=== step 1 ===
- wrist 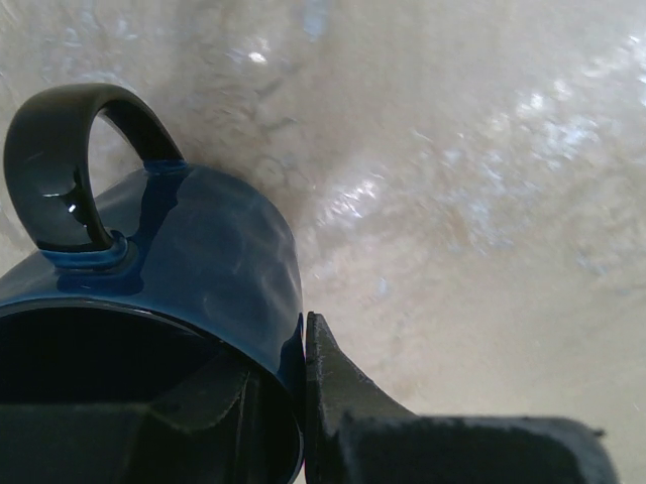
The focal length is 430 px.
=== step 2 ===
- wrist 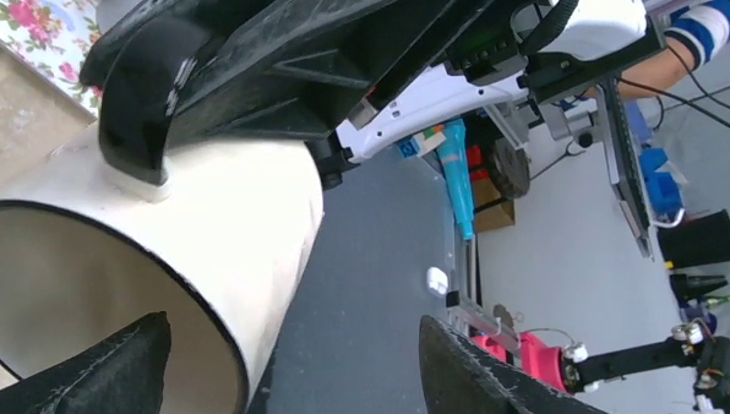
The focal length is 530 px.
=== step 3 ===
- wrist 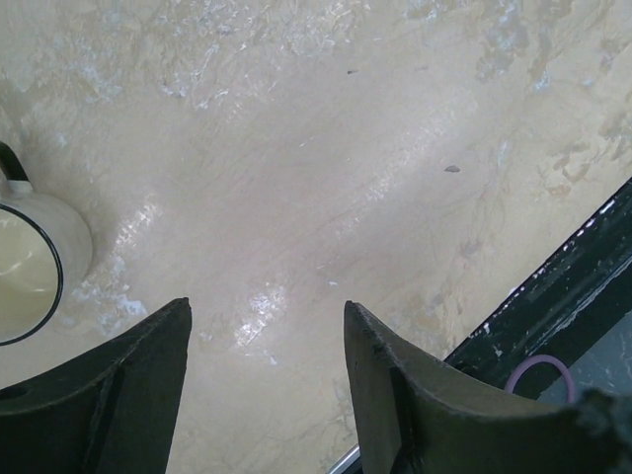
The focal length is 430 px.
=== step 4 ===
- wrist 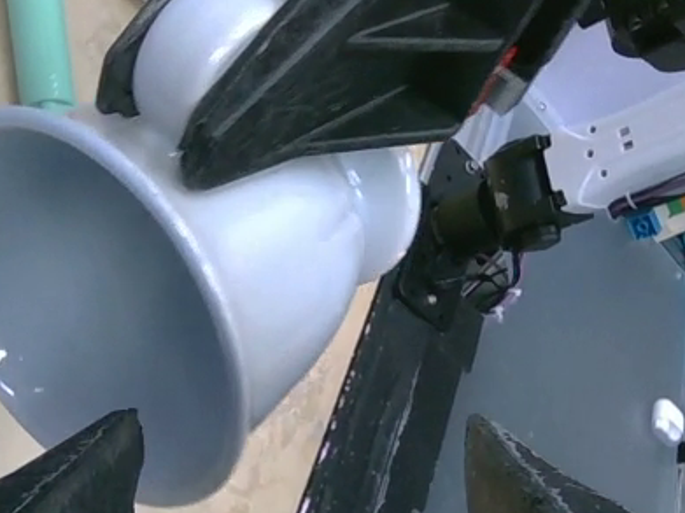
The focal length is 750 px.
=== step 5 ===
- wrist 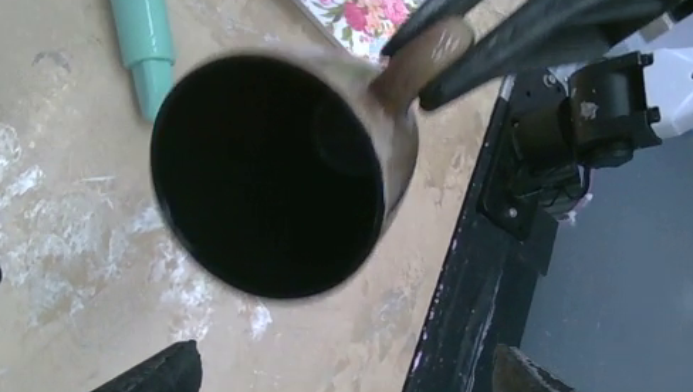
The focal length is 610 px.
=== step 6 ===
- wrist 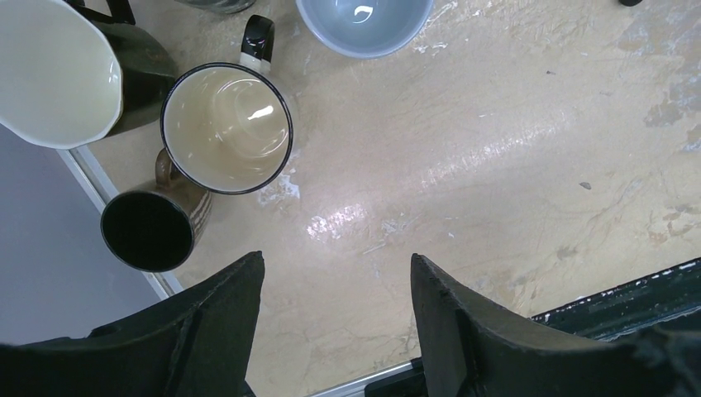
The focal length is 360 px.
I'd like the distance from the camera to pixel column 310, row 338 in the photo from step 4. 15.3 centimetres
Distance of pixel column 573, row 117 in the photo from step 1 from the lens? 15.4 centimetres
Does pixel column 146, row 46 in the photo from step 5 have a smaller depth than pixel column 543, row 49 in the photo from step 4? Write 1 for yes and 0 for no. 0
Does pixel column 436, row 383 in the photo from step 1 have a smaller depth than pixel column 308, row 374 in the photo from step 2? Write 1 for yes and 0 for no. 1
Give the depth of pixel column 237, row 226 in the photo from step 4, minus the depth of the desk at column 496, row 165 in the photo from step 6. -21.8 centimetres
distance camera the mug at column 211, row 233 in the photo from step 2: 12.2 centimetres
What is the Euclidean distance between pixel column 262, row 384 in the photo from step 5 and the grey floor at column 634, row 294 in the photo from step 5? 48.9 centimetres
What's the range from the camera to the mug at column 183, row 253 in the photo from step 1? 10.6 centimetres
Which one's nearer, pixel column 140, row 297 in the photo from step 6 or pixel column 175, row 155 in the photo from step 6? pixel column 175, row 155 in the photo from step 6
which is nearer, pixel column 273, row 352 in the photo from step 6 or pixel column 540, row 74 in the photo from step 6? pixel column 540, row 74 in the photo from step 6
